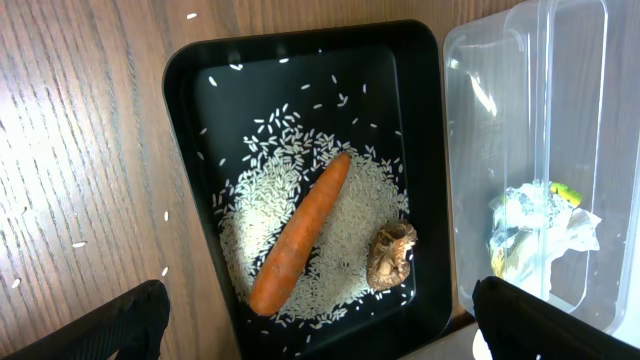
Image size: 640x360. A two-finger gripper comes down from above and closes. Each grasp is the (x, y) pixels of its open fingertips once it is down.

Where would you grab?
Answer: [[271, 215], [323, 238]]

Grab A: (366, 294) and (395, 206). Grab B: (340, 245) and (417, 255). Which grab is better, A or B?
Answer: A

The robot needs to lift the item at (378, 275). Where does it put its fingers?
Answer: [[370, 293], [402, 209]]

